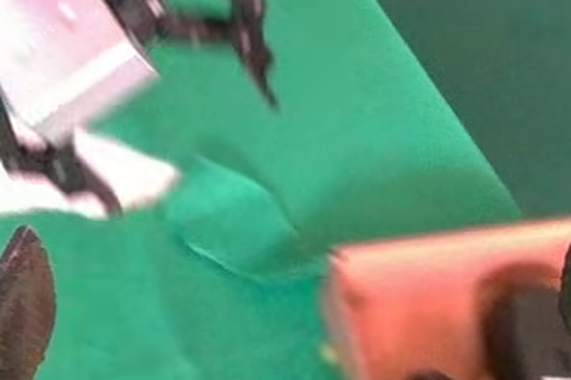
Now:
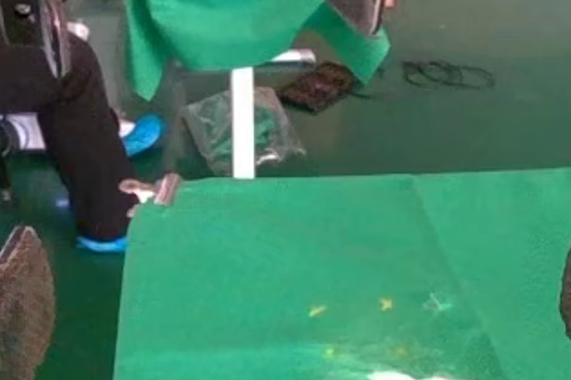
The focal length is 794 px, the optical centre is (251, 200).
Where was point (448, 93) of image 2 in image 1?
out of view
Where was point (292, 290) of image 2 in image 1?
out of view
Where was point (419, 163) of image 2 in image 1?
out of view
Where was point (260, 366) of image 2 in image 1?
out of view
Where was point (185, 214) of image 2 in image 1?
out of view
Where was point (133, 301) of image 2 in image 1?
out of view
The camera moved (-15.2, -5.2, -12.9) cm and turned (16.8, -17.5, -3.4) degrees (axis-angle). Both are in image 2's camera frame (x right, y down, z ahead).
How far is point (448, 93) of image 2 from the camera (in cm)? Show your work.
In image 1: out of view, so can't triangulate
Estimated depth: about 235.7 cm
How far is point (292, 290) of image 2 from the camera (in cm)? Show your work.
In image 1: out of view, so can't triangulate
Estimated depth: about 73.6 cm
